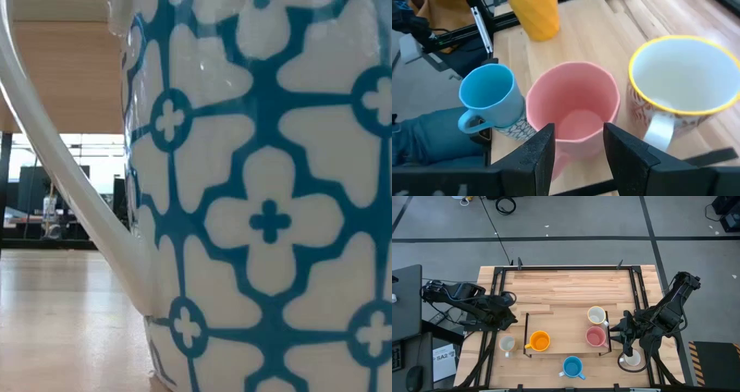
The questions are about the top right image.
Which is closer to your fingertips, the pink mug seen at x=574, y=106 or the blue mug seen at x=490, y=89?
the pink mug
